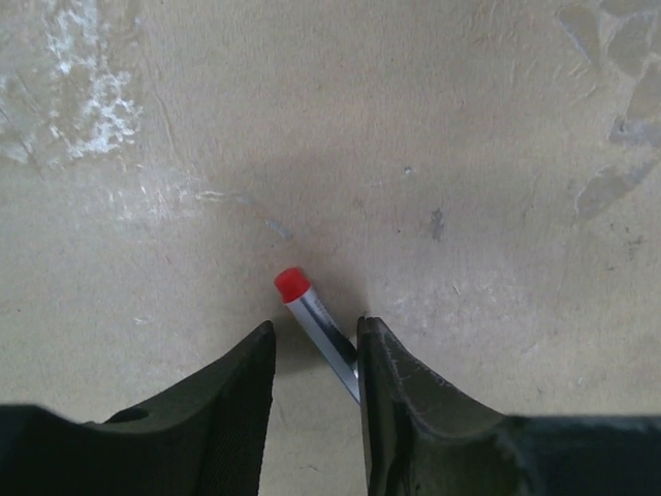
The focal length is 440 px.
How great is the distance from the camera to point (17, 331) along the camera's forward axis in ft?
0.466

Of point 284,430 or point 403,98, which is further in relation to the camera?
point 284,430

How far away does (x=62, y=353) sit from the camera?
145 mm

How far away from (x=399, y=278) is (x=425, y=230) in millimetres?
19

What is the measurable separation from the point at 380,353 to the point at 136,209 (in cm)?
8.6

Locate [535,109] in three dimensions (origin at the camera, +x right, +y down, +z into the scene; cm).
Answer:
(6.8, -4.6, 14.4)

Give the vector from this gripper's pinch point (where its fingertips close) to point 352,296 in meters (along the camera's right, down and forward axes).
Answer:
(0.010, -0.009, 0.004)

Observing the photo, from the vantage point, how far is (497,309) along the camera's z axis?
160 mm

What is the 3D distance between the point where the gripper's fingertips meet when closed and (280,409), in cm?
3.8

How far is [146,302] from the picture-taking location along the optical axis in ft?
0.474

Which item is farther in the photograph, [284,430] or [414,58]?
[284,430]

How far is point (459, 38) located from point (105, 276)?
13.3 cm

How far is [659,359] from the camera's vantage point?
0.175 m

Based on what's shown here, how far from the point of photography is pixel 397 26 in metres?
0.133

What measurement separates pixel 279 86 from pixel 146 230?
6.0 centimetres

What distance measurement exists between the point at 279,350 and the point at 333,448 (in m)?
0.071

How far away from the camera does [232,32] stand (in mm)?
129

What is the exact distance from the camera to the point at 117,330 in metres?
0.146

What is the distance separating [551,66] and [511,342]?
0.098 meters

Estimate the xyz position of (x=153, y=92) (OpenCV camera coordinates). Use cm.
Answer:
(-5.1, -4.5, 13.0)

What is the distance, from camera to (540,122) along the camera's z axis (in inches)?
5.74

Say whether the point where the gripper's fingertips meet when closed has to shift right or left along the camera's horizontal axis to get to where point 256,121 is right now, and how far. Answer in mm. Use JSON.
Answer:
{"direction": "left", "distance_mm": 20}

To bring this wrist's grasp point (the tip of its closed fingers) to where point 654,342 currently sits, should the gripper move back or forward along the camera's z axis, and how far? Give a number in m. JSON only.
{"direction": "forward", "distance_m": 0.025}

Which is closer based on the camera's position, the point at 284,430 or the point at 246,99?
the point at 246,99

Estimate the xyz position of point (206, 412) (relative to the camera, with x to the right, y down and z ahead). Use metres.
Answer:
(-0.020, 0.027, 0.072)
